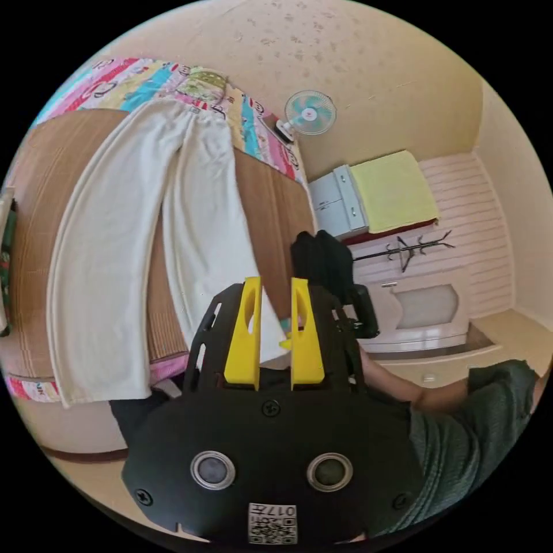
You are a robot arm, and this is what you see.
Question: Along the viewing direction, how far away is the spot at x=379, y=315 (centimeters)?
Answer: 218.8 centimeters

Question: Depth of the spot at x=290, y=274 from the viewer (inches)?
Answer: 32.2 inches

